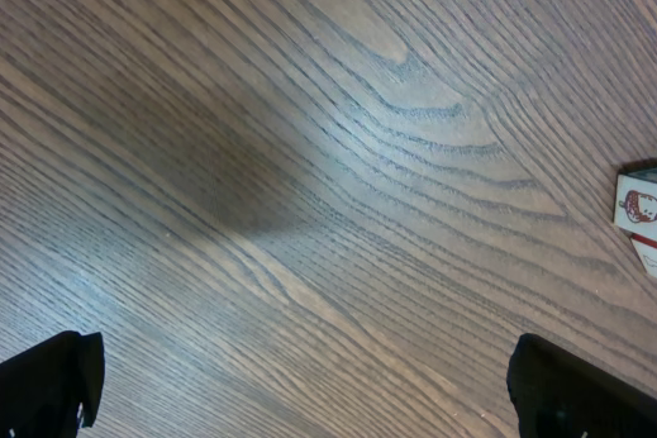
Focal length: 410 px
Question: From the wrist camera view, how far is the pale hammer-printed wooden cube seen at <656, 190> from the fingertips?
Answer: 8.7 inches.

